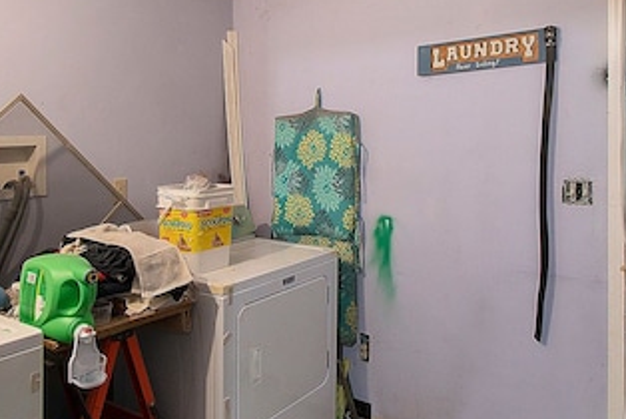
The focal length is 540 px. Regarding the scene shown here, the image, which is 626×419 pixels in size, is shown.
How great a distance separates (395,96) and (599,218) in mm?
1034

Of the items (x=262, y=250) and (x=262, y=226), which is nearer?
(x=262, y=250)

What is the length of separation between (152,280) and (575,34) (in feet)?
6.04

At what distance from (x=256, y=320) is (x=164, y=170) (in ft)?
3.46

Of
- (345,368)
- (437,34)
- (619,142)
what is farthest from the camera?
(345,368)

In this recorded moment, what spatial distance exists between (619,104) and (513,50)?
1.53 ft

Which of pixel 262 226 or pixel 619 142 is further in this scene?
pixel 262 226

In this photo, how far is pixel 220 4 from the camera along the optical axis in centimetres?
301

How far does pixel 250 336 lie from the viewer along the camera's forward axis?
7.13 feet

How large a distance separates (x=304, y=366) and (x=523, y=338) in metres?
0.94

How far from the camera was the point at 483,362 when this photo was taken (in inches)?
96.0

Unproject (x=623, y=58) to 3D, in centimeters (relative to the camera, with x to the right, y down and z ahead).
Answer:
(117, -57, 192)

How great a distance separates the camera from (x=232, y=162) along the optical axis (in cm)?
314

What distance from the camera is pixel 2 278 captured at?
88.4 inches

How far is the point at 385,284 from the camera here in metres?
2.69

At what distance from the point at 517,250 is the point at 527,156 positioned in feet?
1.31

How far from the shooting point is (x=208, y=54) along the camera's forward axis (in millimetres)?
2981

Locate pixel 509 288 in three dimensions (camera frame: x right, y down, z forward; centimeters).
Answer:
(84, 32, 232)

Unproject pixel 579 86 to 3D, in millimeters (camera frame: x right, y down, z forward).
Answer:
(1059, -490, 2046)

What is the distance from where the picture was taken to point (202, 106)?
299cm

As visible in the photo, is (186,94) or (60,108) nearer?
(60,108)

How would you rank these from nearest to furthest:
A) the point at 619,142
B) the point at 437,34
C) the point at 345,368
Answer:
the point at 619,142 < the point at 437,34 < the point at 345,368

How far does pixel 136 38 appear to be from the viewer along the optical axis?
2639mm
